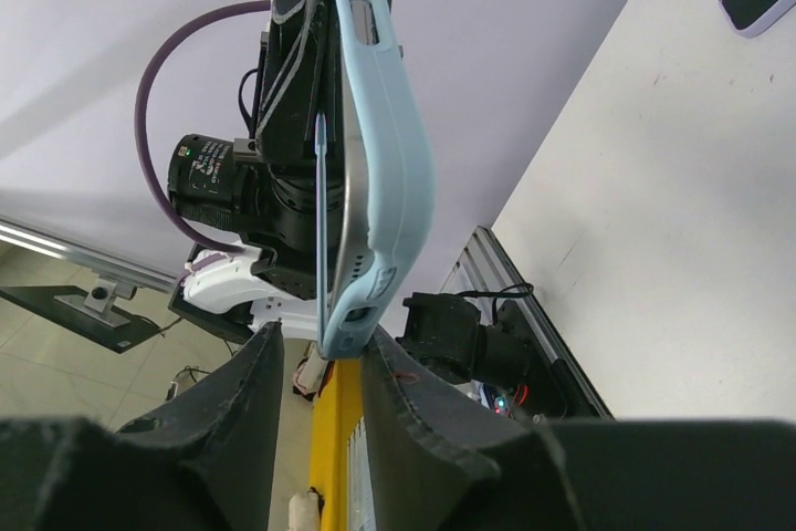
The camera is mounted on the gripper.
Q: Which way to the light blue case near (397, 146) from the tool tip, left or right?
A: right
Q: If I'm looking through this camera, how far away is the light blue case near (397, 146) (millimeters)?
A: 82
